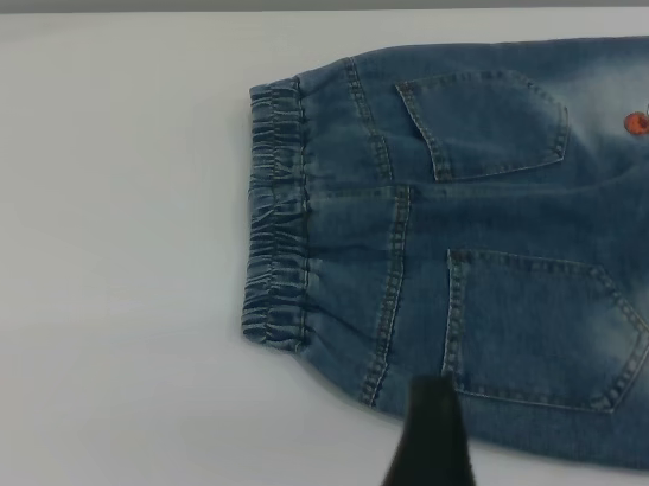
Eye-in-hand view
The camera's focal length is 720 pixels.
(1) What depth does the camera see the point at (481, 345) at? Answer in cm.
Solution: 48.4 cm
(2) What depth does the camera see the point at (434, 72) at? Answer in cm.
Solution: 65.1 cm
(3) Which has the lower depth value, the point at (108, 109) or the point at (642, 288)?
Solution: The point at (642, 288)
